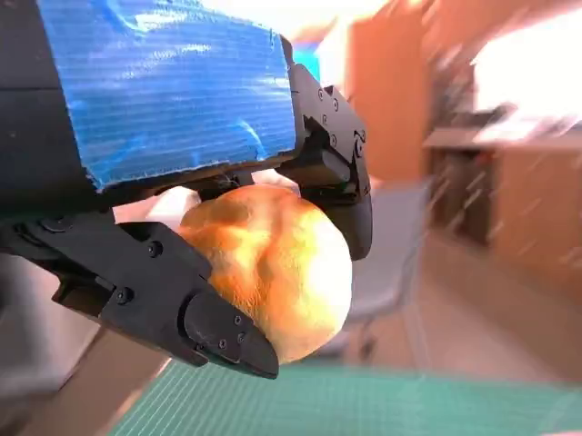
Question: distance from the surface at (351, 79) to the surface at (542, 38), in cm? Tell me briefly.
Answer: The straight-line distance between the surface at (351, 79) and the surface at (542, 38) is 150 cm.

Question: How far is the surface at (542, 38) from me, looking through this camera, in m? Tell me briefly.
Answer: The surface at (542, 38) is at a depth of 2.15 m.

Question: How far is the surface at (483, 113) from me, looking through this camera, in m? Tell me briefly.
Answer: The surface at (483, 113) lies at roughly 2.66 m from the camera.

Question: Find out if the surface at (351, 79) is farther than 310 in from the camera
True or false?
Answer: false

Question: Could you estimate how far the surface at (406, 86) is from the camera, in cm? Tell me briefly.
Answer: Measured from the camera, the surface at (406, 86) is 313 cm away.

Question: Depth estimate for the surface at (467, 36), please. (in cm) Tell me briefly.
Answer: Along the camera's viewing axis, the surface at (467, 36) is 268 cm out.

